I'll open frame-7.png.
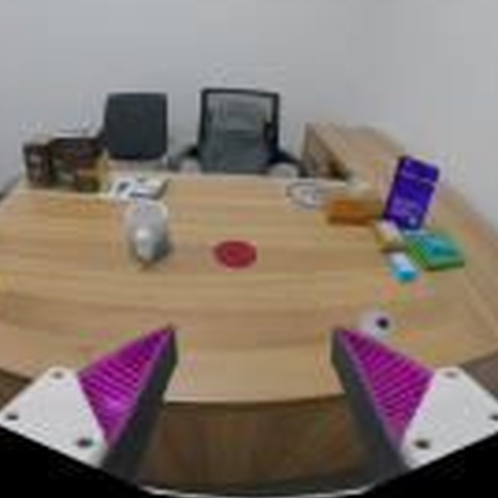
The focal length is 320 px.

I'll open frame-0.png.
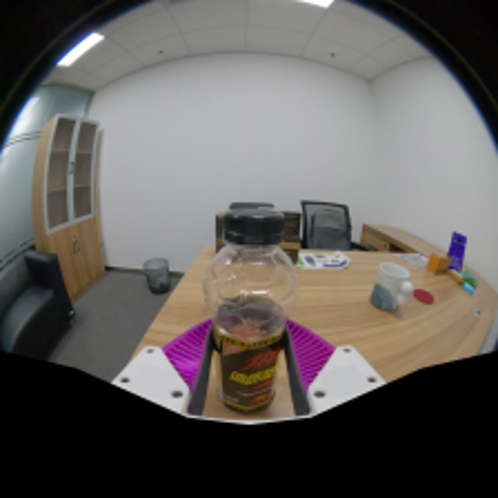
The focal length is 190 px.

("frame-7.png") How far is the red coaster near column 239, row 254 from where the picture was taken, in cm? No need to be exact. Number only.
70
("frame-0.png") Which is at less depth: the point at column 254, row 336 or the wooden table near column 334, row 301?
point at column 254, row 336
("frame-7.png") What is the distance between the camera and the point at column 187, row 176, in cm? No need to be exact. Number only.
99
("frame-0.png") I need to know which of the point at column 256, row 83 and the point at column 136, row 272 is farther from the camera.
point at column 136, row 272
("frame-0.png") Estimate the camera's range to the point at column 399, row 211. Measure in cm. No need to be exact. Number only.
148
